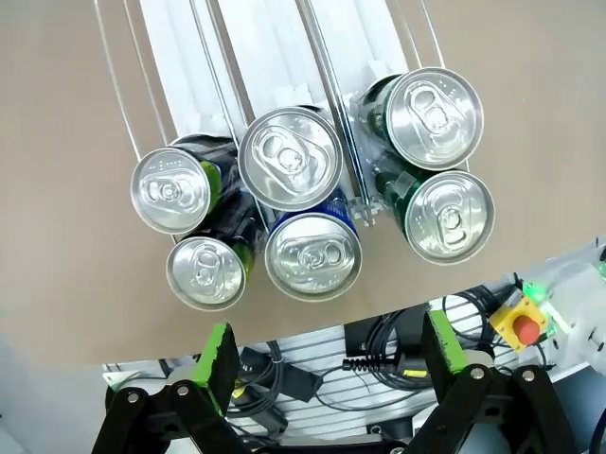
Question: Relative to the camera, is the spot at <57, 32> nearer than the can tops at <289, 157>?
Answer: No.

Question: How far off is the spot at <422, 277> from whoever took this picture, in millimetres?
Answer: About 336 millimetres.

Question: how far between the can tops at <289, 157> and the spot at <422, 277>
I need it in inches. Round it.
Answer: About 9 inches.

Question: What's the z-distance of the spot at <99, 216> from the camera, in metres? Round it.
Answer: About 0.33 metres.

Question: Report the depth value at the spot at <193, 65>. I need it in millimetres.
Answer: About 271 millimetres.

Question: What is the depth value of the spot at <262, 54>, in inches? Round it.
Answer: About 11 inches.

